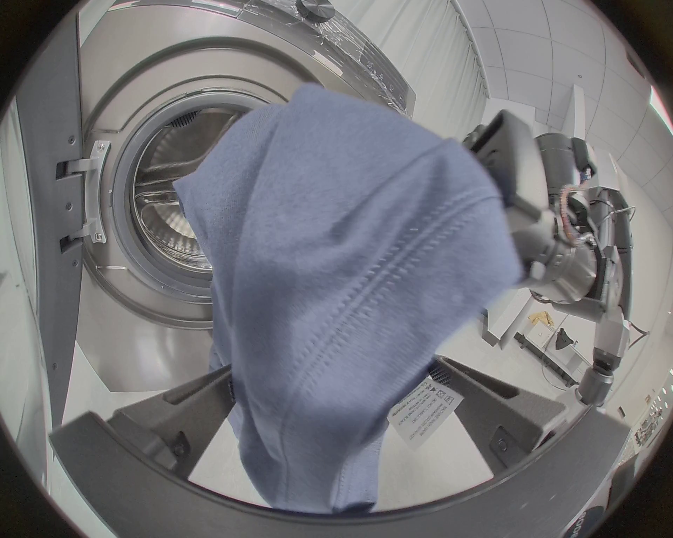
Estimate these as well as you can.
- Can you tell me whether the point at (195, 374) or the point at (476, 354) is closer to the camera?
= point at (195, 374)
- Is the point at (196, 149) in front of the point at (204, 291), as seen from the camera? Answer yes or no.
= no
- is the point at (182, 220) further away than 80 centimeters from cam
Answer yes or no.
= no
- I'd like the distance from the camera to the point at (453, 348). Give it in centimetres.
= 102.2
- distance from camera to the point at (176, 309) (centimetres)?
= 24.4
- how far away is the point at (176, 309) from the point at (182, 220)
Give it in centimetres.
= 30.2
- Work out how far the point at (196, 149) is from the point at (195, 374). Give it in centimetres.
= 54.7
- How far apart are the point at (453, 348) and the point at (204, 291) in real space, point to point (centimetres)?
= 134.6
